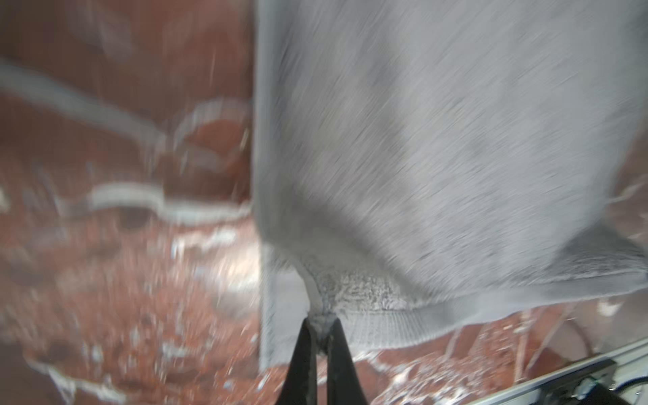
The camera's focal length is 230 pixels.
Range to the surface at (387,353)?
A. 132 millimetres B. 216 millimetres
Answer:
B
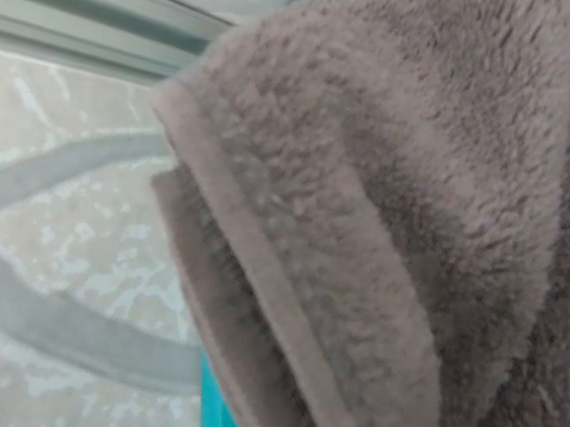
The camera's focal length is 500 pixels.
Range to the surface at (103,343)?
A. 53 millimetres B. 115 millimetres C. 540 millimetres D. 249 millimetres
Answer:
D
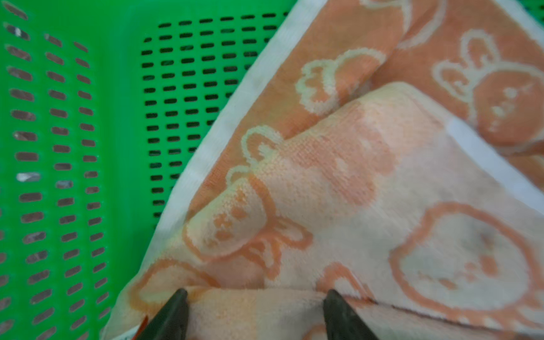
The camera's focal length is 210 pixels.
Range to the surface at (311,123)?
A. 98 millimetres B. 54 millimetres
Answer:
A
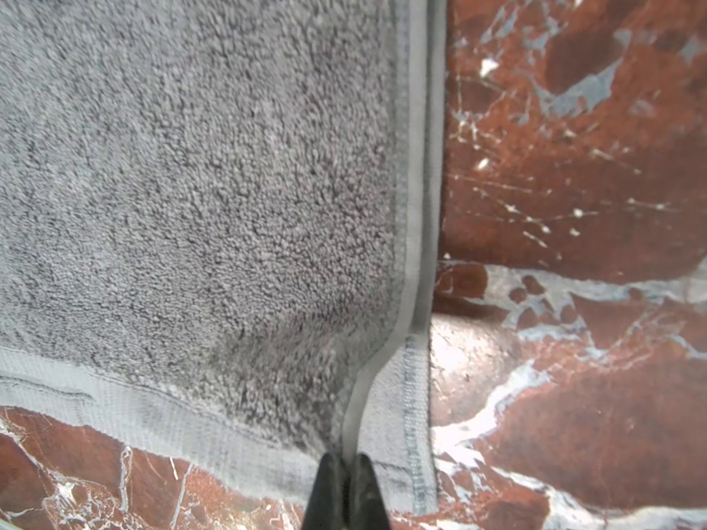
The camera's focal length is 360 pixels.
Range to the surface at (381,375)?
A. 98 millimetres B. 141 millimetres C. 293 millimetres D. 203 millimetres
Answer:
B
